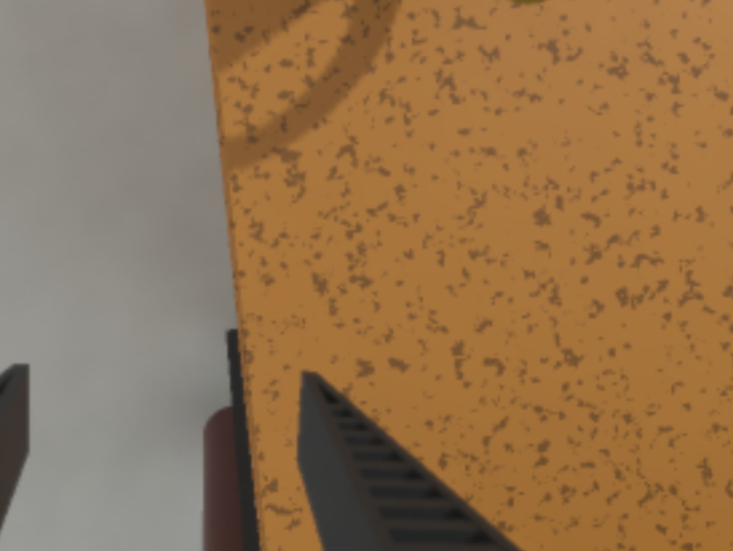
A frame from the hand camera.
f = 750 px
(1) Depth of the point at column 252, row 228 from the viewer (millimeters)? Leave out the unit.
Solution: 245
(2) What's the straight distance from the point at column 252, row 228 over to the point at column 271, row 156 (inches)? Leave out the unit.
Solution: 1.0
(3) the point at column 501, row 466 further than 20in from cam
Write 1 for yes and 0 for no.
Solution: 0
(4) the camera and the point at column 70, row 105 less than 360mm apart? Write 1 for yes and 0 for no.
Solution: 0
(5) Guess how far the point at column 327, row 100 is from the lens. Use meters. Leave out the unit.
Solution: 0.240
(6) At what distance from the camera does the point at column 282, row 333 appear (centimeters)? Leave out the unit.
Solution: 25.7
